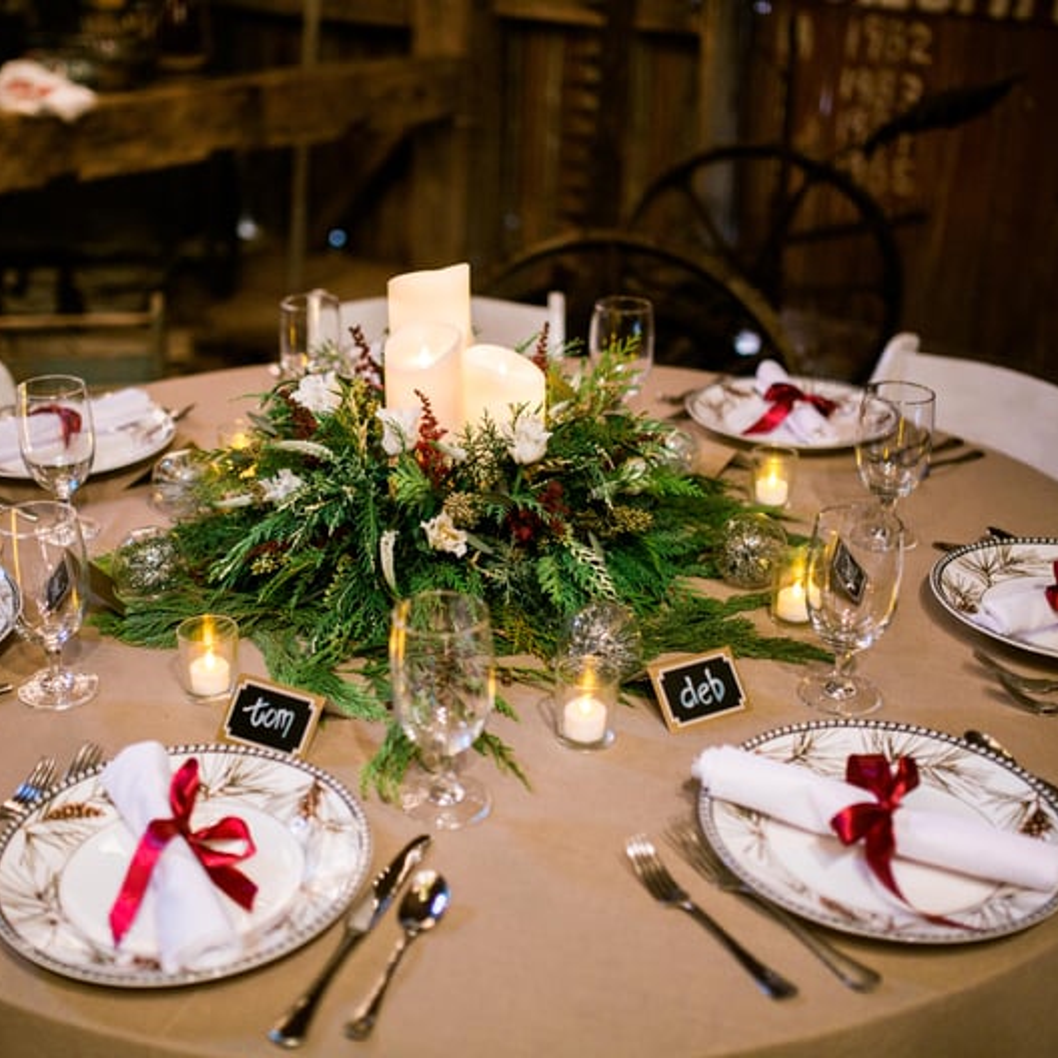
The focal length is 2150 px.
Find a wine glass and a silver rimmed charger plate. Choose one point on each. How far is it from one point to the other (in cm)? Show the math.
Wine glass: at (441, 700), depth ≈ 151.8 cm
Silver rimmed charger plate: at (101, 846), depth ≈ 150.0 cm
Difference in the image plane ≈ 25.8 cm
Depth difference = 151.8 − 150.0 = 1.8 cm
Total distance = √(difference in the image plane² + depth difference²) = √(25.8² + 1.8²) = 25.9 cm
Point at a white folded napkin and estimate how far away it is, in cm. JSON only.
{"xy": [908, 822], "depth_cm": 148.6}
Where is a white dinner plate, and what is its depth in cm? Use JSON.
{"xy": [846, 868], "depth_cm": 149.0}
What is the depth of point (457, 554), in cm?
175.4
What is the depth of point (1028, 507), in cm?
208.5
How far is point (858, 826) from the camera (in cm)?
149.3
